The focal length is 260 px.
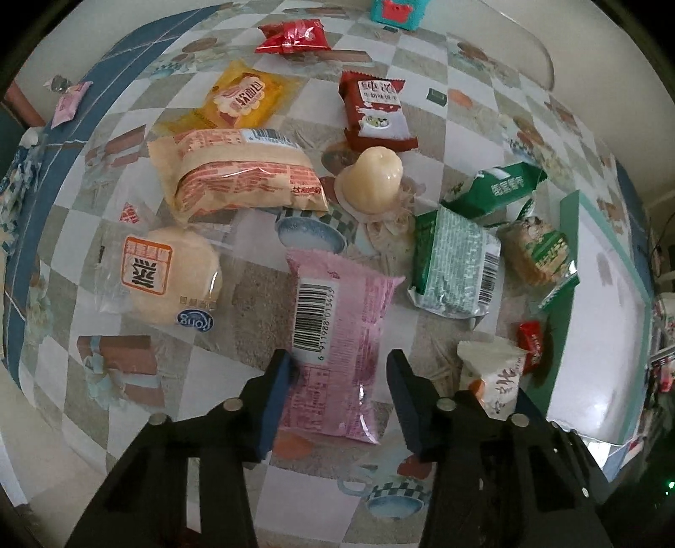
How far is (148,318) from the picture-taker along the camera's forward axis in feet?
0.366

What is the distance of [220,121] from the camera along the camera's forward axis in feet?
0.406

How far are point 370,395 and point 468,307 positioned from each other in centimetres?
7.6

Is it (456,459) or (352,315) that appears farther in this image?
(352,315)

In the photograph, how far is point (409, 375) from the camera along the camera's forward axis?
0.092m

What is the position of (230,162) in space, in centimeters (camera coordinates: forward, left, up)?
(10.2, 4.9, 5.9)

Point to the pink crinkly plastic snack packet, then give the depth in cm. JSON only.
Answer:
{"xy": [338, 337], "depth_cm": 11.4}

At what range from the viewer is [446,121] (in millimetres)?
186

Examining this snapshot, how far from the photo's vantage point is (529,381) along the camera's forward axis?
0.524ft

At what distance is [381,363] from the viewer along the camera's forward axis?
15.2 cm

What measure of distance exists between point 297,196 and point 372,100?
0.101 metres

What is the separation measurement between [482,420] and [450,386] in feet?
0.317

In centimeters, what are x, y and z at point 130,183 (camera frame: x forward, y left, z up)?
(15.1, 17.1, 8.9)

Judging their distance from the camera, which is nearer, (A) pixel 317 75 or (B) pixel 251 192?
(B) pixel 251 192

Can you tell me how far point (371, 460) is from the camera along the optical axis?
141 mm

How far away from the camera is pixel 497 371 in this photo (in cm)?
13.6

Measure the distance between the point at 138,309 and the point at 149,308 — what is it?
0.040 ft

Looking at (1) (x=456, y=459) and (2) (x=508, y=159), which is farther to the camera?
(2) (x=508, y=159)
